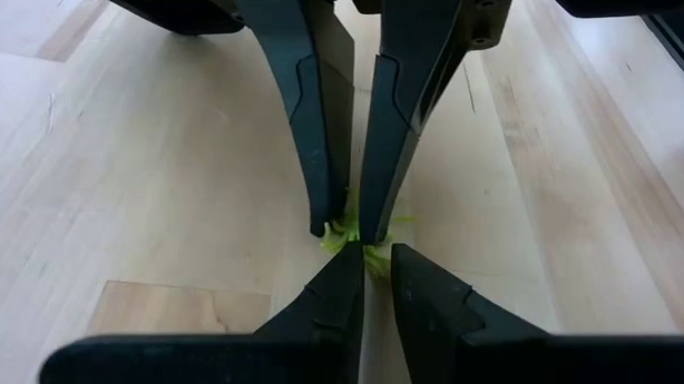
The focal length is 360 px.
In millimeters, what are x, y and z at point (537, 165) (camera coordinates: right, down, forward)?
(79, -11, 145)

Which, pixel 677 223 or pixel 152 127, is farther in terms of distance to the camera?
pixel 677 223

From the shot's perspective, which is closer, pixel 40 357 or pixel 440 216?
pixel 40 357

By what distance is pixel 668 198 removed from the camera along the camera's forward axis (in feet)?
0.486

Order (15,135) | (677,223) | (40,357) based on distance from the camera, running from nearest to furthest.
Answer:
(40,357) < (15,135) < (677,223)

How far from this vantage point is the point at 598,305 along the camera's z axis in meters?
0.115

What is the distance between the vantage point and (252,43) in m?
0.153

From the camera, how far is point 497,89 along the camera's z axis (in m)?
0.167

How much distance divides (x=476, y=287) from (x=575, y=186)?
69 mm

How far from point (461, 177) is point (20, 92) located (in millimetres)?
154

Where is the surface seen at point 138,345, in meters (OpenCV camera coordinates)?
(-0.020, 0.015, 0.035)

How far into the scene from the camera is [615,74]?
195mm

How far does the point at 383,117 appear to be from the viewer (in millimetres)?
93

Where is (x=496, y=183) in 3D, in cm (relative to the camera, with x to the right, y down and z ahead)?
(5.8, -0.3, 13.5)

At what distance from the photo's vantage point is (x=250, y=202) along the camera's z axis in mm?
113

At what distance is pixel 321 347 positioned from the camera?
34 mm

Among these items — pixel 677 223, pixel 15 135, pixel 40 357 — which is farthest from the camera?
pixel 677 223

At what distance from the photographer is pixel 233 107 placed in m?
0.132

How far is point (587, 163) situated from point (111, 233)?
17.7 cm

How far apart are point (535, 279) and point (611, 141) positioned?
0.091 metres

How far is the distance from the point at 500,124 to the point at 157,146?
0.440 feet
